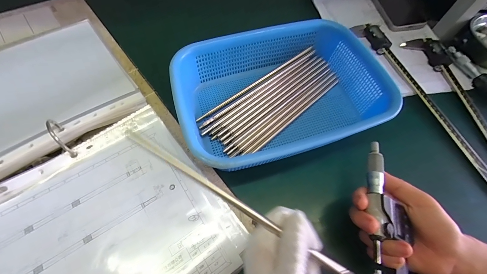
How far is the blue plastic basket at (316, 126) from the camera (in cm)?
34.1
